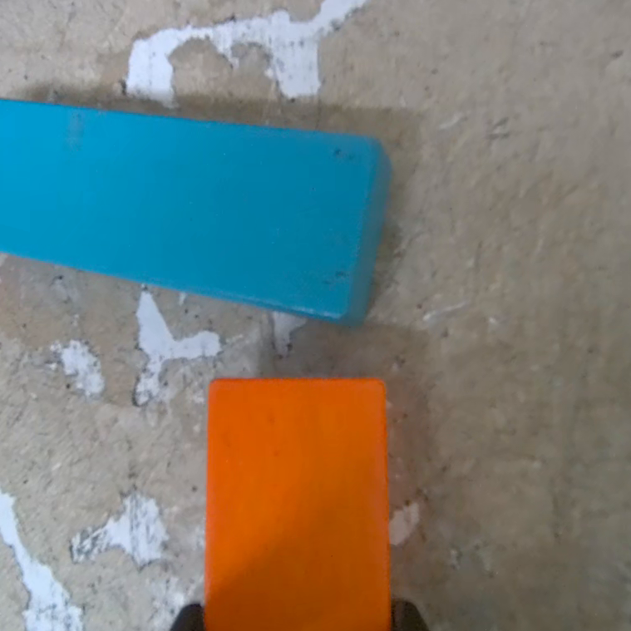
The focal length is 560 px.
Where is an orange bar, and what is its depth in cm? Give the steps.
Pixel: (298, 495)
Edges: (204, 598), (389, 598)
Size in the image = 389 − 204 = 185 px
Actual size ≈ 2.8 cm
Distance from the camera = focal length × actual size ÷ size in the image = 560 × 2.8 ÷ 185 = 8.5 cm
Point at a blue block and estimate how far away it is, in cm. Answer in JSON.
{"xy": [238, 211], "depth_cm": 9.8}
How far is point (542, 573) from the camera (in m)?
0.093
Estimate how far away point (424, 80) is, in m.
0.105
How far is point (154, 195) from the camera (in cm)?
10.4
